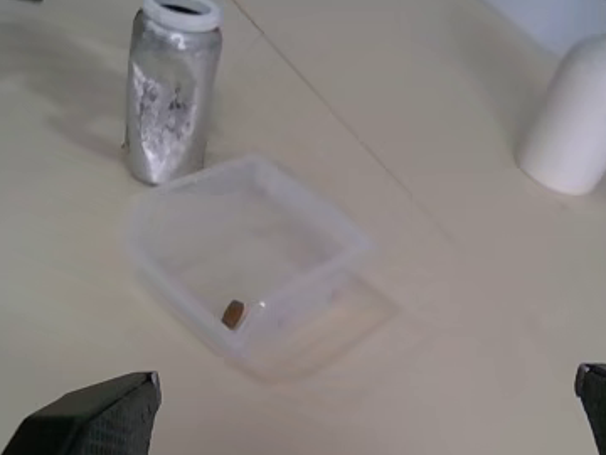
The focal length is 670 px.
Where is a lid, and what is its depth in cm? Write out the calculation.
Location: (175, 9)
Edge pixels: (143, 2), (221, 19)
Size in pixels = sqrt((221 - 143)**2 + (19 - 2)**2) = 80 px
Physical size ~ 4.2 cm
Distance from the camera = focal length * physical size / size in pixels = 670 * 4.2 / 80 = 35.2 cm
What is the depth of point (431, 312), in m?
0.420
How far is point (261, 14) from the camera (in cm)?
68.6
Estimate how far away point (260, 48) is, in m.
0.626
